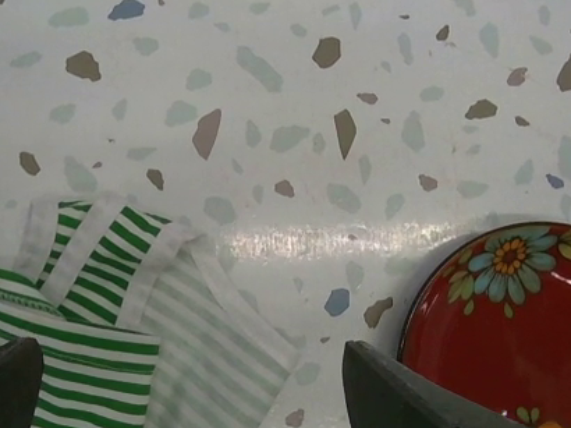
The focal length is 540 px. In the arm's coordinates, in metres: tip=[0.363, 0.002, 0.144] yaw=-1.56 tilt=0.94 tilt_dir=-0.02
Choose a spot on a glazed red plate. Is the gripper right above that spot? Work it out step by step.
Glazed red plate: pixel (535, 322)
Where the gripper would land: (190, 333)
Error right in the image ≈ 0.182 m
Error up in the image ≈ 0.005 m
Image right, in the arm's axes = (cos(yaw), sin(yaw)) = (cos(-1.56), sin(-1.56)) = (0.011, -1.000)
Image up, in the arm's axes = (-sin(yaw), cos(yaw)) = (1.000, 0.011)
Move = error right × image right + error up × image up = 0.182 × (0.011, -1.000) + 0.005 × (1.000, 0.011) = (0.007, -0.182) m
Goal = tip + move = (0.363, 0.002) + (0.007, -0.182) = (0.370, -0.180) m
Distance to move = √(0.007² + (-0.182)²) = 0.182 m
Lined up (within 0.02 m)? 0.182 ≥ 0.02, so no
